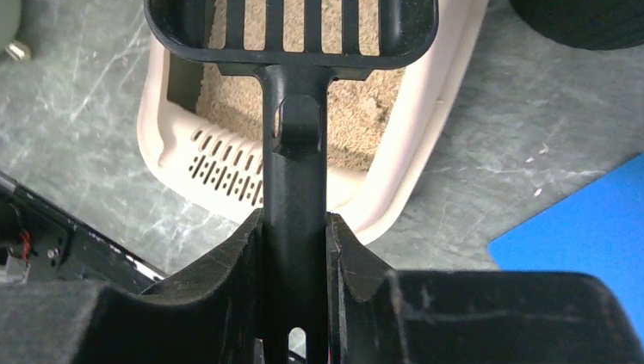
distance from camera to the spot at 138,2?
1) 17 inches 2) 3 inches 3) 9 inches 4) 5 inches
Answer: 1
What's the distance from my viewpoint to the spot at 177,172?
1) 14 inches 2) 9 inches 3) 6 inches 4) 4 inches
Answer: 1
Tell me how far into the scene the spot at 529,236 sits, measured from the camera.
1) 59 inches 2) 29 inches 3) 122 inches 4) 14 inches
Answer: 4
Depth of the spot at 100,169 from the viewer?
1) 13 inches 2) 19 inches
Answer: 2
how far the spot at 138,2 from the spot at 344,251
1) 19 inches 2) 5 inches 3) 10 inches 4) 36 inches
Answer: 1
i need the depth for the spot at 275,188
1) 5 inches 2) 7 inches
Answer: 1
